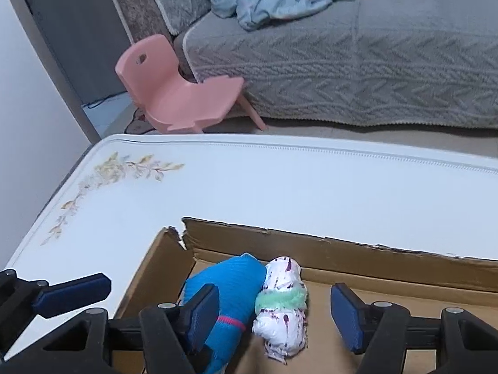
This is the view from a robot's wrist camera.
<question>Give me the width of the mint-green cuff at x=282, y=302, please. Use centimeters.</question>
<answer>4 cm</answer>
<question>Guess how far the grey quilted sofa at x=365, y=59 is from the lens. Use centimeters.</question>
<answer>86 cm</answer>
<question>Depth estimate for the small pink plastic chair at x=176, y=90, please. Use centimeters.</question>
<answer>103 cm</answer>
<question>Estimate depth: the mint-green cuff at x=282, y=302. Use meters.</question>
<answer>0.21 m</answer>
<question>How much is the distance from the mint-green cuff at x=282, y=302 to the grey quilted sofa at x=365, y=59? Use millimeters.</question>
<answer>865 mm</answer>
